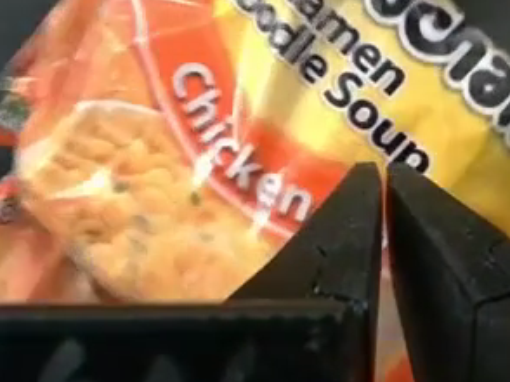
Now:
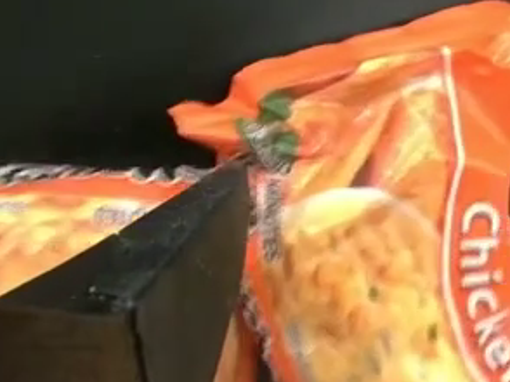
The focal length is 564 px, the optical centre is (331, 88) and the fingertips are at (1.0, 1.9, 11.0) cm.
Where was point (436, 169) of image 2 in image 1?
[124, 59]
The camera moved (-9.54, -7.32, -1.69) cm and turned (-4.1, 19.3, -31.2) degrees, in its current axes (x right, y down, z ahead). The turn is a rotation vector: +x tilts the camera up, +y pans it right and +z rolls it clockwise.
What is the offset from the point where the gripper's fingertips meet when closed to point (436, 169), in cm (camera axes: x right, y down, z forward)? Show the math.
Match in image 1: (124, 59)
Lens distortion: small
With the camera's turn undone = (124, 59) rotated by (4.1, -19.3, 31.2) degrees = (-55, -174)
Disparity in x = -55 − 436 = -491 px
Pixels from centre = -55 − 331 = -386 px
Depth = (focal length × move right − pixels from centre × move ahead) ÷ disparity = (564 × (-9.54) − (-386) × (-1.69)) ÷ (-491) = (-5380.56 − 652.34) ÷ (-491) = -6032.9 ÷ (-491) = 12.3 cm
Right of the camera = (x − centre x) × depth ÷ focal length = (436 − 331) × 12.3 ÷ 564 = 2.3 cm
Down from the camera = (y − centre y) × depth ÷ focal length = (169 − 88) × 12.3 ÷ 564 = 1.8 cm
From the fingertips = (right, down, depth) − fingertips = (2.3, 1.8, 12.3) − (1.0, 1.9, 11.0) = (1.3, -0.1, 1.3) cm
Between the fingers? maybe
